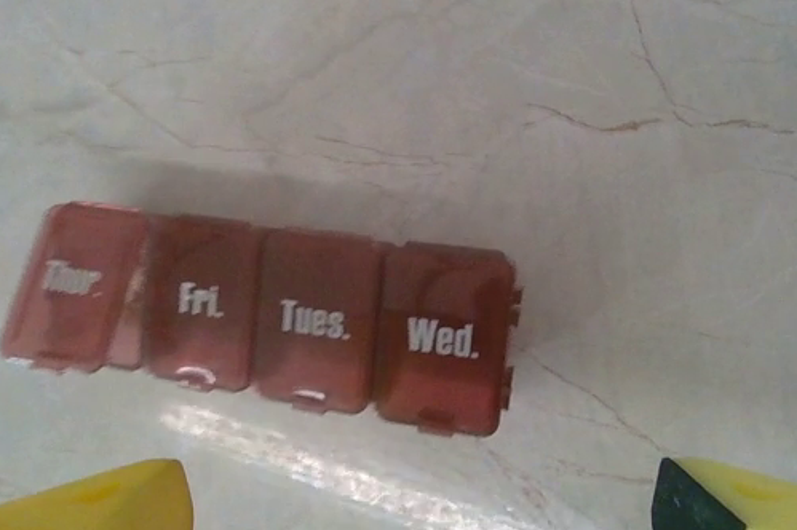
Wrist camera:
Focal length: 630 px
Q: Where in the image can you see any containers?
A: column 269, row 318
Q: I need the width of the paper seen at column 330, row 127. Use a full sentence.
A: This photo doesn't show any paper.
